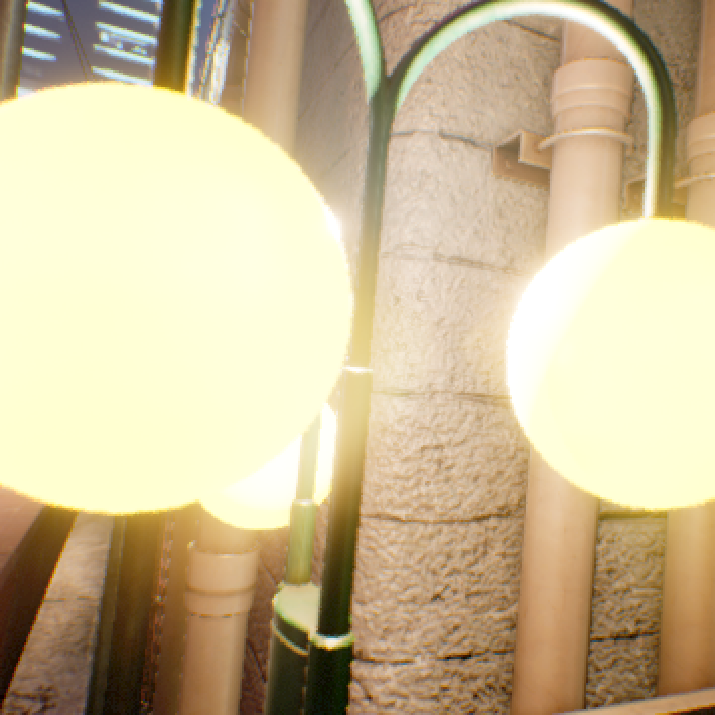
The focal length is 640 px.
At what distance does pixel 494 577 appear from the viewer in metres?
1.99

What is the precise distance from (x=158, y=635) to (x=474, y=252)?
16.6 m

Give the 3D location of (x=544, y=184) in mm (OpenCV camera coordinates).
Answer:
(620, -568, 2036)

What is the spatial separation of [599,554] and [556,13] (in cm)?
188

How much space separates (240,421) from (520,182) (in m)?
1.83

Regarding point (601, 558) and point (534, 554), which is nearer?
point (534, 554)

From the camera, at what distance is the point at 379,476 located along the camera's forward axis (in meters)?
1.95

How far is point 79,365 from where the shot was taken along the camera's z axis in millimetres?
342

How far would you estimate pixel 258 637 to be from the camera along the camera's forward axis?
282 cm

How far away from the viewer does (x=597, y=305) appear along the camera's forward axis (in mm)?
513

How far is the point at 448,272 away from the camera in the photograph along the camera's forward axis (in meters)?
1.95

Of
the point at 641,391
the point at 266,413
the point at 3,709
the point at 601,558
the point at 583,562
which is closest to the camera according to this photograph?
the point at 266,413

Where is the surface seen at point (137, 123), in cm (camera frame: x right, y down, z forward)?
(-12, -13, 37)

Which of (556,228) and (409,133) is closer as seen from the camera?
(556,228)

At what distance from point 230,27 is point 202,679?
17629 mm

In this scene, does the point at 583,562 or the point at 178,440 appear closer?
the point at 178,440

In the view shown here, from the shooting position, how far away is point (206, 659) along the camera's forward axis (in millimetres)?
2158

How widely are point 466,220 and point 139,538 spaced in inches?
394

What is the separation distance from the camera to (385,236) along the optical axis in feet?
6.57

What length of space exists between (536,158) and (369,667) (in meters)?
1.58

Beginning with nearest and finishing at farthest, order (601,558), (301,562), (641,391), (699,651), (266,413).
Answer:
(266,413)
(641,391)
(301,562)
(699,651)
(601,558)

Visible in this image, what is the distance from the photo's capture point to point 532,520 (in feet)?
5.59

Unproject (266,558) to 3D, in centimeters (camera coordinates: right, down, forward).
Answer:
(-36, 85, 282)
